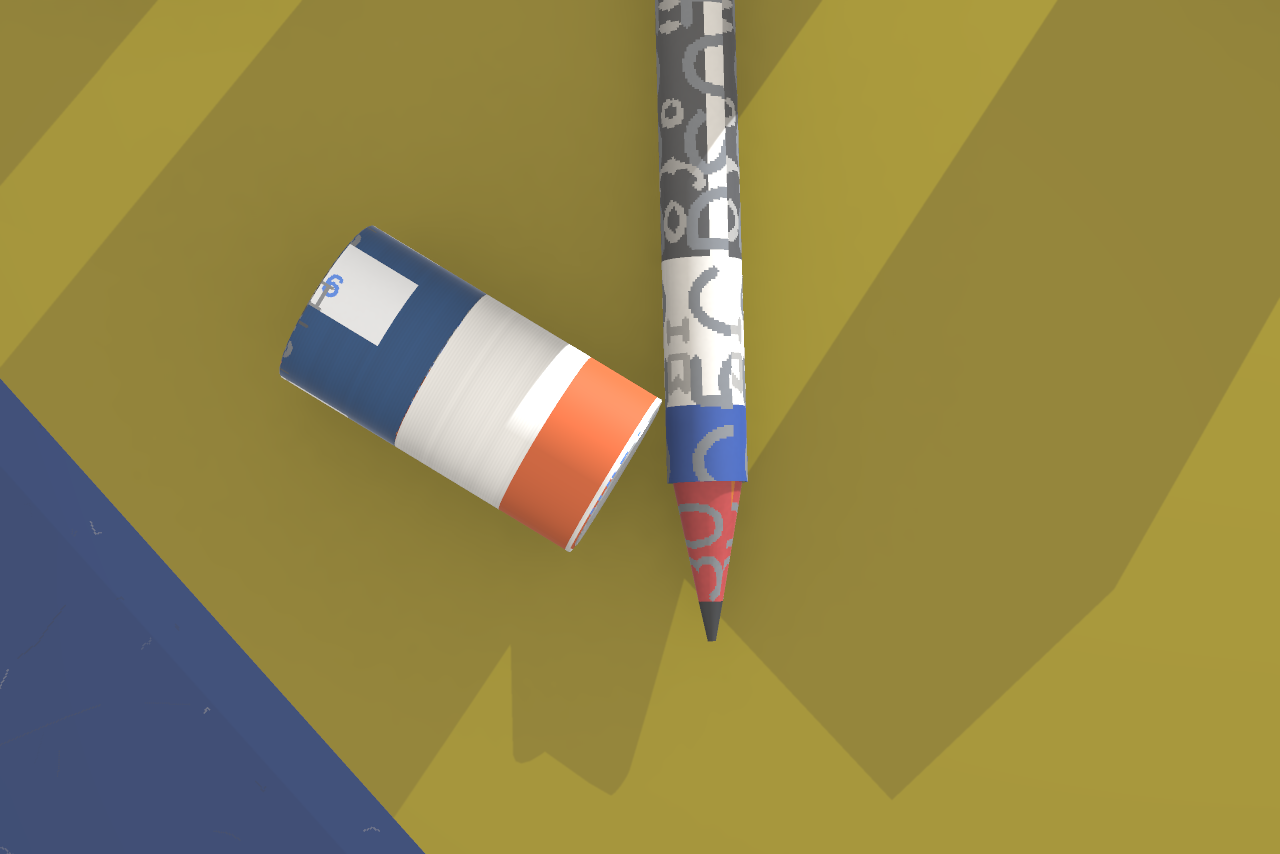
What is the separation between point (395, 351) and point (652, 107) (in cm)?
6.0

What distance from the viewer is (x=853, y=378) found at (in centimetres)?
35.4

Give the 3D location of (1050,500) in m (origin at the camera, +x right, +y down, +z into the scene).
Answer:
(0.062, 0.011, 0.353)

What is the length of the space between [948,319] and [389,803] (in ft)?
0.367

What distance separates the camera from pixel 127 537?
36.03 inches

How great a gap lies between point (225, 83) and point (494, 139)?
0.042 metres

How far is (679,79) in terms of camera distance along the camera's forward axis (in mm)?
345

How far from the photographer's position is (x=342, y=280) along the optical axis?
329 mm

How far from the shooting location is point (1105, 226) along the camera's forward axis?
14.00 inches

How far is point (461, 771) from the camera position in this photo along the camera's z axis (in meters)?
0.350

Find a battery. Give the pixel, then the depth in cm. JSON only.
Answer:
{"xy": [467, 386], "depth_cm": 32.8}

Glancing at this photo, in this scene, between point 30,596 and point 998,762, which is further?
point 30,596

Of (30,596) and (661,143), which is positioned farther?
(30,596)

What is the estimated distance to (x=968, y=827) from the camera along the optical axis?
350 mm

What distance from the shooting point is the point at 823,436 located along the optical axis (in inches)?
13.92

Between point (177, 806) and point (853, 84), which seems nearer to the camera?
point (853, 84)

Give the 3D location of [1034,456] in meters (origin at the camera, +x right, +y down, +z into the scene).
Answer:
(0.060, 0.004, 0.354)

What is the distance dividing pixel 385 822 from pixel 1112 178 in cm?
61.0
